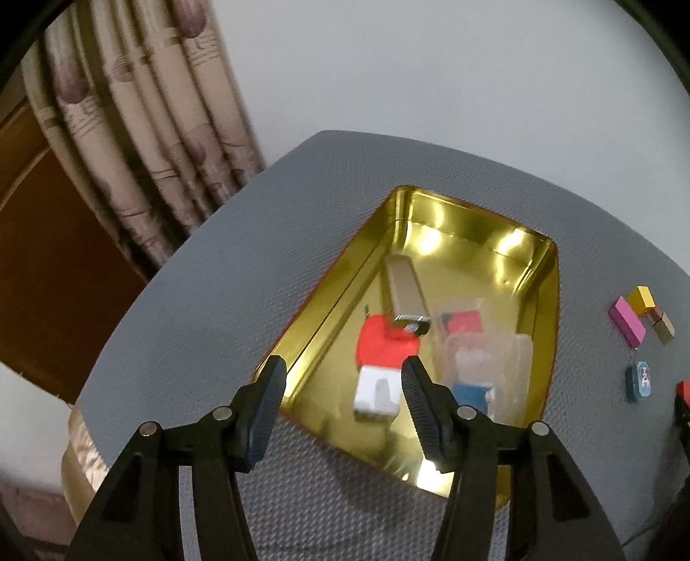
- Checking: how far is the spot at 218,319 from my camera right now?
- approximately 243 mm
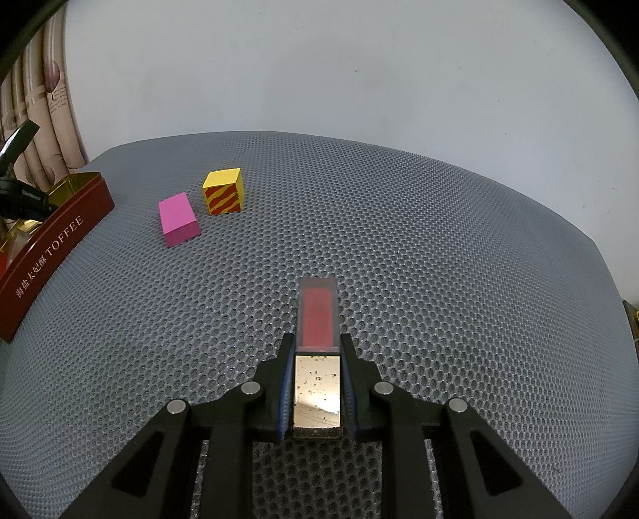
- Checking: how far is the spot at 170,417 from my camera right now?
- approximately 55 mm
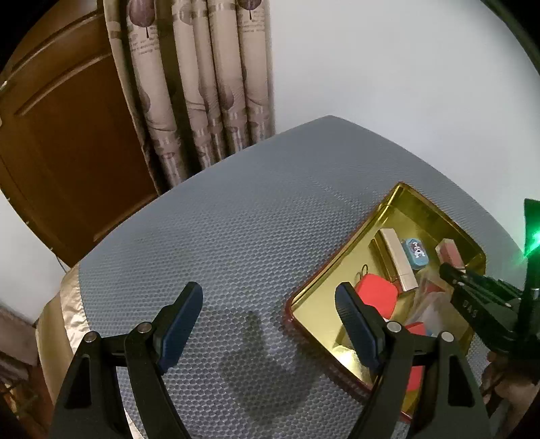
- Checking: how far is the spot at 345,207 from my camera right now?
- approximately 267 mm
